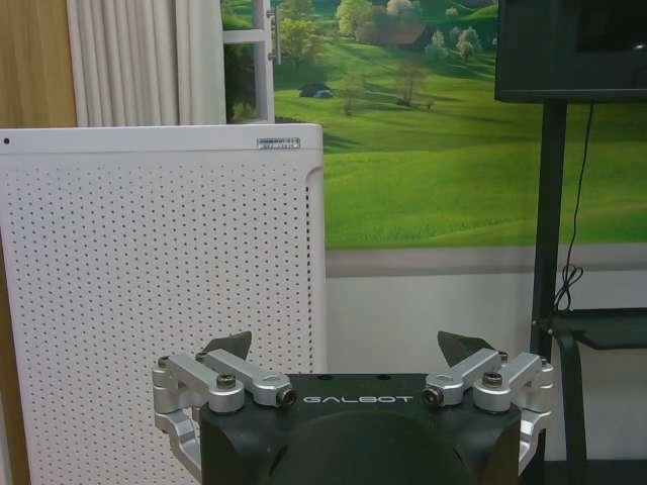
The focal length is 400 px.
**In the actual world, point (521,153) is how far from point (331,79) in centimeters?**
Roughly 58.3 cm

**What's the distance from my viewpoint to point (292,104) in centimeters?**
Roughly 112.5 cm

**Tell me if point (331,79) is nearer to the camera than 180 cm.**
Yes

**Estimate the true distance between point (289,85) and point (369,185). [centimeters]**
Roughly 36.0 cm

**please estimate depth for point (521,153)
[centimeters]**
Roughly 114.3 cm

